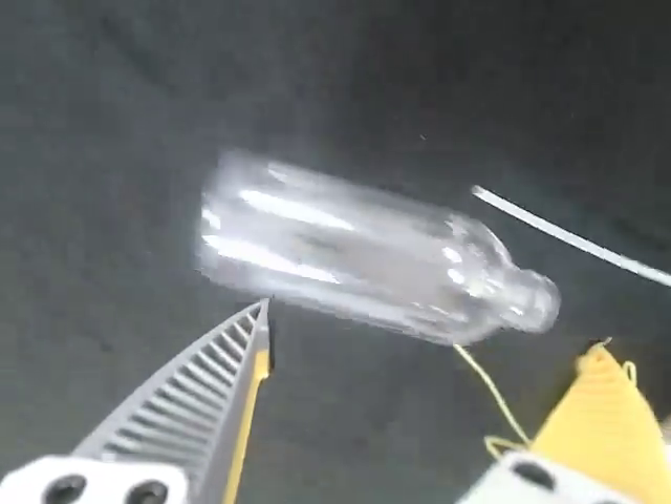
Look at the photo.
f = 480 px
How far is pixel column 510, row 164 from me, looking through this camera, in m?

0.163

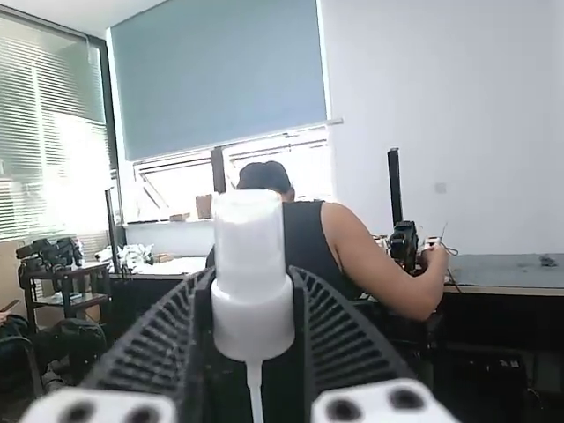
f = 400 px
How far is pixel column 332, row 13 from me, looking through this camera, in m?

2.274

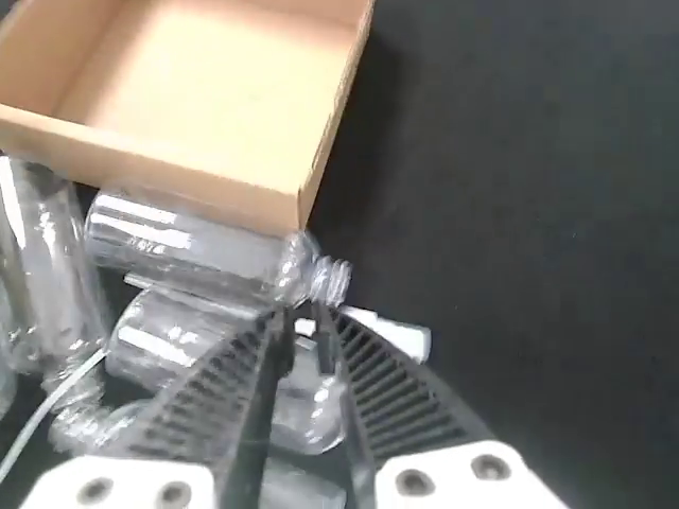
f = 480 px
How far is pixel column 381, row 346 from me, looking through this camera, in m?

0.112

